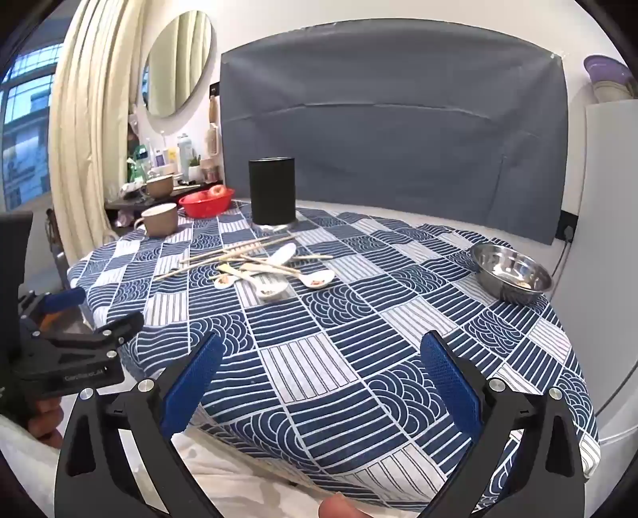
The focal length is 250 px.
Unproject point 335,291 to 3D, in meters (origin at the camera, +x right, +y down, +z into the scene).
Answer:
(0.024, 0.035, 0.336)

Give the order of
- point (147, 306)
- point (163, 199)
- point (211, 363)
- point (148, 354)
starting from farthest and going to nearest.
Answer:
point (163, 199), point (147, 306), point (148, 354), point (211, 363)

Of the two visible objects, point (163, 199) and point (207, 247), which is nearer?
point (207, 247)

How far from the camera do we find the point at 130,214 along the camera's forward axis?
2.689 ft

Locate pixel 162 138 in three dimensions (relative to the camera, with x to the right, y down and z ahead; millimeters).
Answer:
(-781, -638, 925)

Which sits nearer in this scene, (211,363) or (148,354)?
(211,363)

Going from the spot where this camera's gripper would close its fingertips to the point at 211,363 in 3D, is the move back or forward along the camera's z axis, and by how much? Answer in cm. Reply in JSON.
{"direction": "back", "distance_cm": 3.2}

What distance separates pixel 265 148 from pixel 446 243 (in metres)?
0.638

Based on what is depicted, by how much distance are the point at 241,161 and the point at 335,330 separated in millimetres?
780

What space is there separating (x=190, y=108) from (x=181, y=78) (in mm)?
237

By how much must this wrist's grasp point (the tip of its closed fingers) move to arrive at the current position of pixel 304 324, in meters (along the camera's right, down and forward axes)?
(-0.017, 0.031, 0.147)

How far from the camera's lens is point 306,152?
70.5cm

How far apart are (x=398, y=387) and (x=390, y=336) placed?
0.068 metres

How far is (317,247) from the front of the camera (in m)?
0.467

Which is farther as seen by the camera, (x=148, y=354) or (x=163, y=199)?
(x=163, y=199)

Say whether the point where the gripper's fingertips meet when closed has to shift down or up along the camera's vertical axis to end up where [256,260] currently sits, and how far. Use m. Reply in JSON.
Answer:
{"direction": "up", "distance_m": 0.044}

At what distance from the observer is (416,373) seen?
0.207 m

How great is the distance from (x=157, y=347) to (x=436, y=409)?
293 mm

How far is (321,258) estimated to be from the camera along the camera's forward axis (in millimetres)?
421

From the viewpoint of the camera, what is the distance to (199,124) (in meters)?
0.810

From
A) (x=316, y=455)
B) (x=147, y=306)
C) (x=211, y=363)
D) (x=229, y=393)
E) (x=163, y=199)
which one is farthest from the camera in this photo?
(x=163, y=199)

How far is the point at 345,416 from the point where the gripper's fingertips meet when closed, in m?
0.098

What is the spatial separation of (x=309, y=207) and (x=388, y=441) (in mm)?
662

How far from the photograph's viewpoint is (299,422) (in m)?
0.166

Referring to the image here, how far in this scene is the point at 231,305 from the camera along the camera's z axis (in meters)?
0.306

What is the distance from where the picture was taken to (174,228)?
1.805 feet

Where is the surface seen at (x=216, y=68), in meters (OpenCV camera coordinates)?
(-0.406, -0.782, 0.676)
